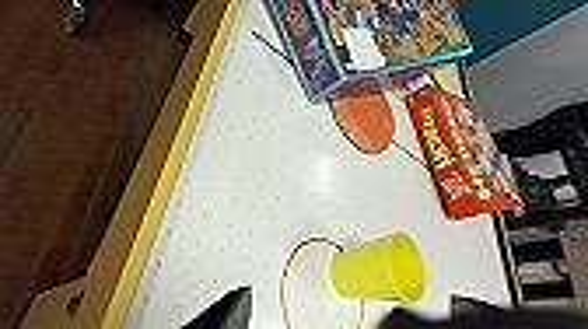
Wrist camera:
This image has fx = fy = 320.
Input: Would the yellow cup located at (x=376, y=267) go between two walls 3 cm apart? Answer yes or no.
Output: No.
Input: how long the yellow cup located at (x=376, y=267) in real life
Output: Around 9.7 cm.
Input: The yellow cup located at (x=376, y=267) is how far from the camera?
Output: Around 31.5 cm.
